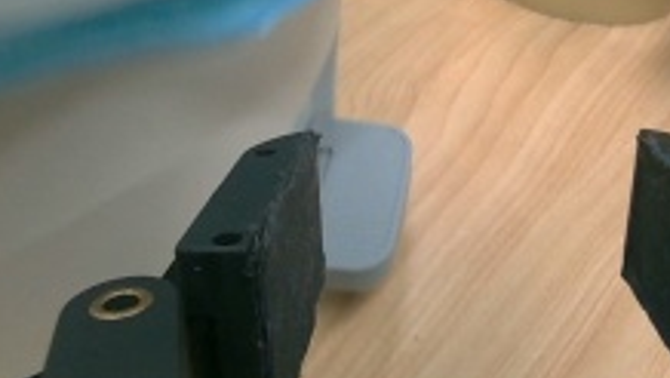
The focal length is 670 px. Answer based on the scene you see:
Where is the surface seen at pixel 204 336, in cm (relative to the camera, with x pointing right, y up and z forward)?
(-1.5, -1.8, 8.2)

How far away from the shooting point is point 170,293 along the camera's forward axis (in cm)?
7.8

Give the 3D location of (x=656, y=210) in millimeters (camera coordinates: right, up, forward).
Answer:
(49, -3, 97)

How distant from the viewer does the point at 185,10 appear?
11.3 cm

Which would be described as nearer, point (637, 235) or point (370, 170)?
point (637, 235)

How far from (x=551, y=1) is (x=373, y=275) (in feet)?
0.747

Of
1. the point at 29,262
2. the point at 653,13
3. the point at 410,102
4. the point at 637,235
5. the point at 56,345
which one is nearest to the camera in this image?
the point at 56,345

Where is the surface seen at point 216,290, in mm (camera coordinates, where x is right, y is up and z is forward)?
(-13, -12, 80)

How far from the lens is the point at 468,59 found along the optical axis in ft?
1.082

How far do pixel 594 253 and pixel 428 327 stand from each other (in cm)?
7.3

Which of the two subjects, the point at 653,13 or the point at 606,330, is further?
the point at 653,13

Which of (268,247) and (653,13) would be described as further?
(653,13)

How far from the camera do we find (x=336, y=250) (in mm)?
203

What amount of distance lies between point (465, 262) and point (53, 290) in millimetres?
133

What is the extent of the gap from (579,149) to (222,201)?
0.749ft

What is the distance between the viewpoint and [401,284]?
23.1 cm

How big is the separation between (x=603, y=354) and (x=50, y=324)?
16.3 cm

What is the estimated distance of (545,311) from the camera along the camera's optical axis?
222mm

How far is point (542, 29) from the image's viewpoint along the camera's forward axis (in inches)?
13.85

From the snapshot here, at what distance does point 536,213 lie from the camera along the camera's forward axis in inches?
10.03

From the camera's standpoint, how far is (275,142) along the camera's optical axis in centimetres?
11.0

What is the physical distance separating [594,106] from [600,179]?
0.169 ft

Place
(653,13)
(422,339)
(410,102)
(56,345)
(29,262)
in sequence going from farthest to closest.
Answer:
1. (653,13)
2. (410,102)
3. (422,339)
4. (29,262)
5. (56,345)
